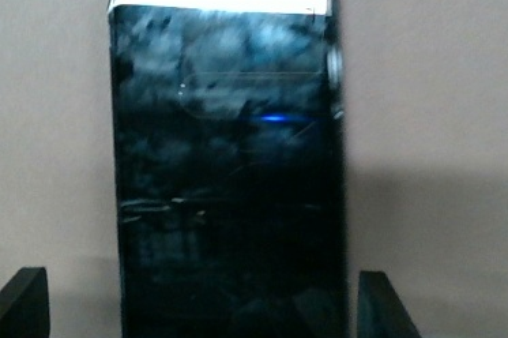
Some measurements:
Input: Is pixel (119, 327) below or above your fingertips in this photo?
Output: below
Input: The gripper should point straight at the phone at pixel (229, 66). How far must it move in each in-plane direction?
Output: 0.3 inches to the right and 2.6 inches up
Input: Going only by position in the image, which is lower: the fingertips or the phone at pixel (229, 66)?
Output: the fingertips
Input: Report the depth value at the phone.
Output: 6.5 inches
